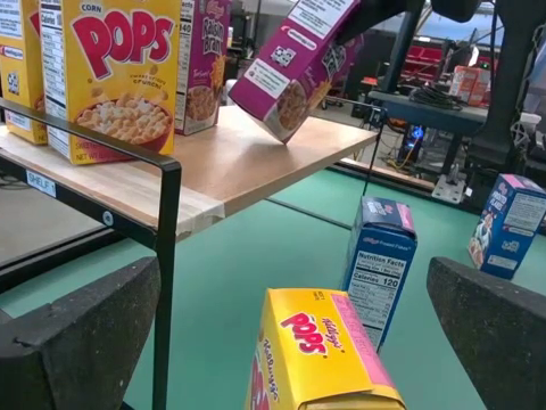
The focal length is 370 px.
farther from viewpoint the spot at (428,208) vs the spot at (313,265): spot at (428,208)
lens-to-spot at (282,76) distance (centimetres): 29
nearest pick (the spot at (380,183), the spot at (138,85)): spot at (138,85)
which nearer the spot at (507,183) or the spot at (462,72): spot at (507,183)
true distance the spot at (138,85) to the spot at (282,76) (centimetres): 11
